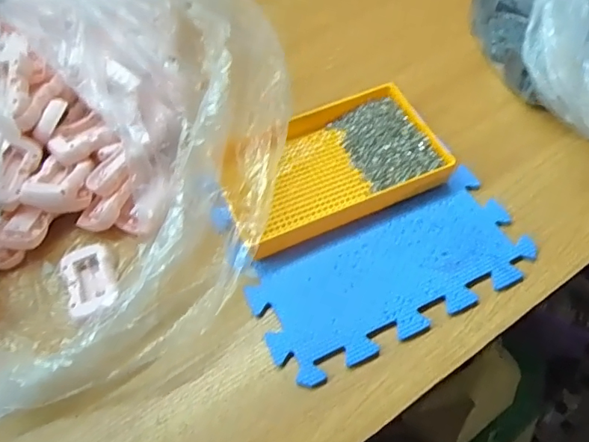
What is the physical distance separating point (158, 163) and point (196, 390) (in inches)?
9.81

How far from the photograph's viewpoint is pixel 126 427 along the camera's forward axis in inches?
18.32

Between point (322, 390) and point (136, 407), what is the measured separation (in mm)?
170

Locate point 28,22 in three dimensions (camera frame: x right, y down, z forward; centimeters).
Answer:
(-32.5, -24.2, 63.3)

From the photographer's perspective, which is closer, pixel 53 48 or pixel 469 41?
pixel 53 48

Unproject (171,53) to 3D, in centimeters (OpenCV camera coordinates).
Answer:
(-15.4, -21.2, 64.4)

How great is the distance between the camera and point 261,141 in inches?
21.95

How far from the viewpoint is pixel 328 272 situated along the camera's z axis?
51.8 centimetres

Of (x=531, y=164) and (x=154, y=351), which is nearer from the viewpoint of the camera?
(x=154, y=351)

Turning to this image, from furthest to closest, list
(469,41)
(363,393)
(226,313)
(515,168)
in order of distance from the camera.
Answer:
(469,41) > (515,168) > (226,313) > (363,393)

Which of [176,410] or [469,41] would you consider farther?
[469,41]

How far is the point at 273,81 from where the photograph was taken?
59.6 cm

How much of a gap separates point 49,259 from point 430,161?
437 mm

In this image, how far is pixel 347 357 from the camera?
47.3 centimetres

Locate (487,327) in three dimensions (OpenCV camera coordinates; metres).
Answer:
(0.187, 0.103, 0.481)

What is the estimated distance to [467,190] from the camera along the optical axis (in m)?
0.563

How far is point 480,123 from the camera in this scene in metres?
0.625

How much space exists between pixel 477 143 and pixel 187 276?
37.3cm

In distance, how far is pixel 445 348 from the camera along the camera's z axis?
1.552ft

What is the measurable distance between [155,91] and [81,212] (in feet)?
0.545

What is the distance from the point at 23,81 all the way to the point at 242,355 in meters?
0.409

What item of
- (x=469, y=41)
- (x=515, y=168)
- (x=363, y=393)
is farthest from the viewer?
(x=469, y=41)

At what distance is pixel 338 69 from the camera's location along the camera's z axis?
691 mm
